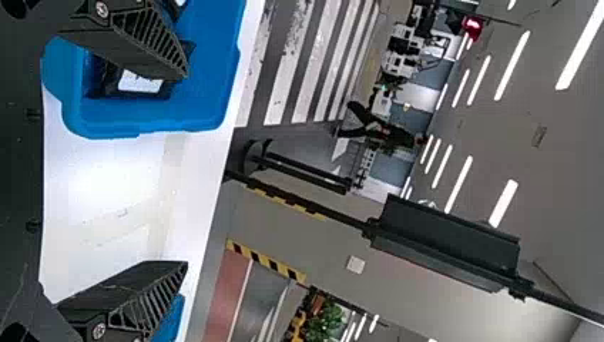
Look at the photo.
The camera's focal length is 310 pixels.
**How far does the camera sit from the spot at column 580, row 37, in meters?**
3.636 m or so.

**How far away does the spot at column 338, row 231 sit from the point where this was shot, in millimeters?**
Roughly 2524 mm.

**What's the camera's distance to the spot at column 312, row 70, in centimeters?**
It's 345.4 cm away.

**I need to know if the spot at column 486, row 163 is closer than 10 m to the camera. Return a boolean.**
True

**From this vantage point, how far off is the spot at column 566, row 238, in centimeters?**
About 259.1 cm.

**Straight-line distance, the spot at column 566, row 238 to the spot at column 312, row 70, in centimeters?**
roughly 285.5 cm

